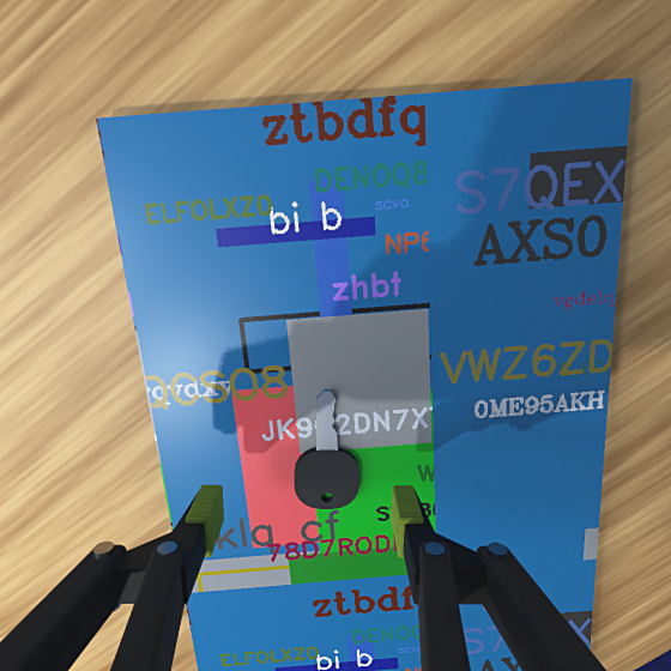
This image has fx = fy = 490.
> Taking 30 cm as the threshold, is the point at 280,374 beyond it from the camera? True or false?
False.
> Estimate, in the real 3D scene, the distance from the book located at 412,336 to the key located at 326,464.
Approximately 5.4 cm.
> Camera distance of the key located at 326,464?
Approximately 17.3 cm.
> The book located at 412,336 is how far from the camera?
Approximately 16.5 cm.
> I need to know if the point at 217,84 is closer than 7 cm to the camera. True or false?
False.
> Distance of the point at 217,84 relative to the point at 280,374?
Approximately 9.4 cm.
